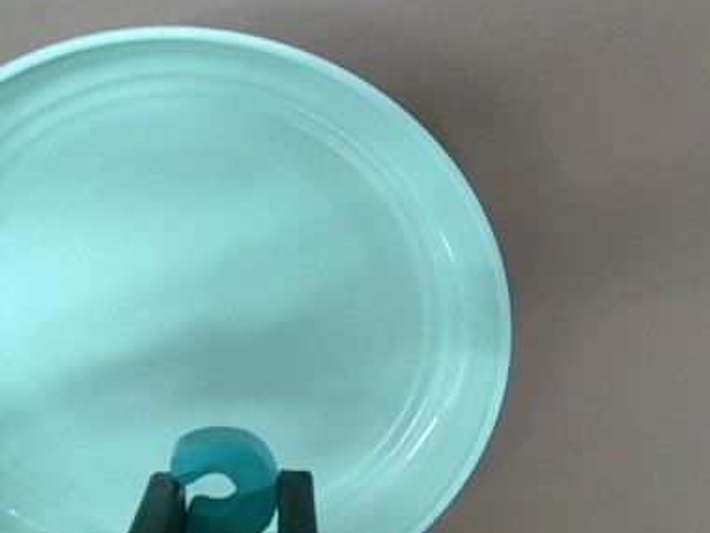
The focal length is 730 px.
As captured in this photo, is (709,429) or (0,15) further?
(709,429)

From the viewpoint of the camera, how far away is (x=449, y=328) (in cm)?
23.7

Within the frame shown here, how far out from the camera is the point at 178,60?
19.4 centimetres

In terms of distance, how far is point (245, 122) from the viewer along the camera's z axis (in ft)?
0.68

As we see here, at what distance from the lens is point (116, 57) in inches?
7.43

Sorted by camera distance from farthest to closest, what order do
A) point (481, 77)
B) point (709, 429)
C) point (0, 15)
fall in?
point (709, 429) → point (481, 77) → point (0, 15)

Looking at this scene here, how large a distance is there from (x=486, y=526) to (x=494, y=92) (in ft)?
0.54

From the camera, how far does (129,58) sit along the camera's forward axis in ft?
0.62

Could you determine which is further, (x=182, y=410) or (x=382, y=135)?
(x=182, y=410)

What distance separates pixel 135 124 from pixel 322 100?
0.05 m

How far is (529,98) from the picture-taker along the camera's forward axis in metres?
0.23

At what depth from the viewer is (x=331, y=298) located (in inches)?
9.19

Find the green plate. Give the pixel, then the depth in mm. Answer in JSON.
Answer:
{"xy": [45, 270], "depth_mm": 215}

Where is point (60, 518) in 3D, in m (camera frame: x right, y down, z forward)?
(-0.099, 0.085, 0.236)

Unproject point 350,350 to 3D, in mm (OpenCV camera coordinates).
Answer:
(-2, 27, 241)

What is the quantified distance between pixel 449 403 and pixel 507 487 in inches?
2.32

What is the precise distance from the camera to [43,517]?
23.3cm

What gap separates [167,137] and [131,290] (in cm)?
5.1
